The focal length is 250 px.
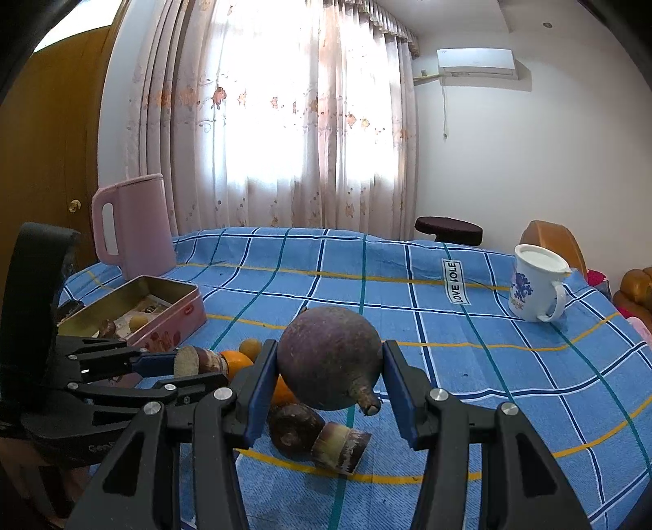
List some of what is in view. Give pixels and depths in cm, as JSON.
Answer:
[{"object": "dark stool", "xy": [448, 230], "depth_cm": 179.4}, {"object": "pink kettle", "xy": [135, 228], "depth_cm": 38.4}, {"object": "round purple fruit", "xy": [330, 359], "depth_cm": 9.3}]

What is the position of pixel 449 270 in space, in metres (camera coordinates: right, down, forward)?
(0.202, -0.017, 0.385)

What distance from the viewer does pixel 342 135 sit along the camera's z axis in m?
1.47

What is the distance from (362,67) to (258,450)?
2.18 m

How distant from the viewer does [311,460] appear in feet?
0.46

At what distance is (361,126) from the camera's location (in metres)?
1.60

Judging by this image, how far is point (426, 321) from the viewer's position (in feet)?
0.99

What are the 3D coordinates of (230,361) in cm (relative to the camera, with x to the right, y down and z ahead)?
(-8.4, 6.9, 19.6)

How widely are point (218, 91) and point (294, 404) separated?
51.08 inches

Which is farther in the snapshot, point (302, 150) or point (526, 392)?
point (302, 150)

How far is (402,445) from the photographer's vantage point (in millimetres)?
149

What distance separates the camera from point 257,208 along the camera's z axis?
128.4cm

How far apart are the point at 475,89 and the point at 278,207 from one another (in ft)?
7.28

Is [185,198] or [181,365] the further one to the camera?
[185,198]

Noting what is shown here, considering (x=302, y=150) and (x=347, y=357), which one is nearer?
(x=347, y=357)

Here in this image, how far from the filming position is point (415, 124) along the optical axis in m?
1.97

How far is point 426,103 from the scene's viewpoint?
194.7 centimetres

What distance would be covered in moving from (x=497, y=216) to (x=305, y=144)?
5.975 feet
